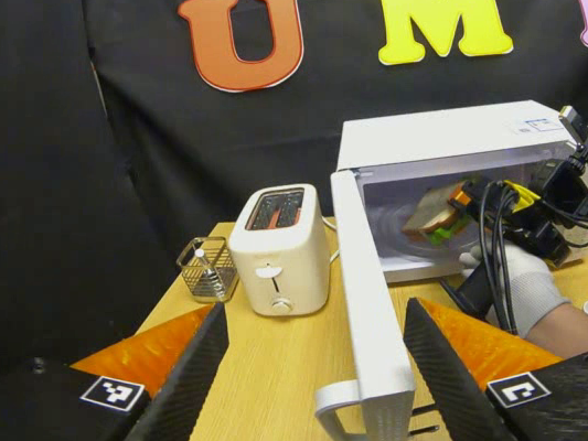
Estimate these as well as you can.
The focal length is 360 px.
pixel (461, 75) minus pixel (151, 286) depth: -22.6 cm
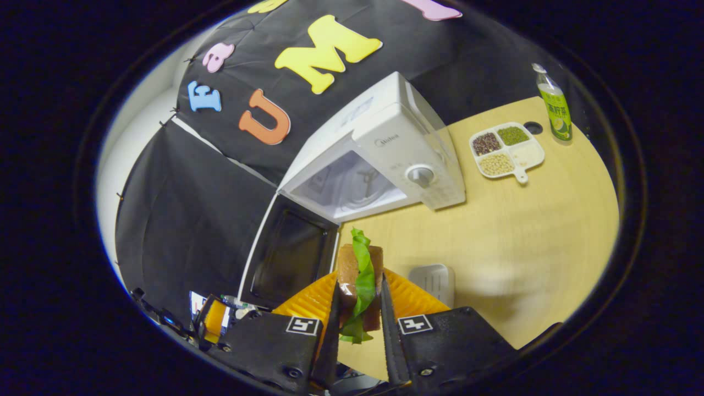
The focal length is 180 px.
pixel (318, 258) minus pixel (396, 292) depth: 34.4 cm
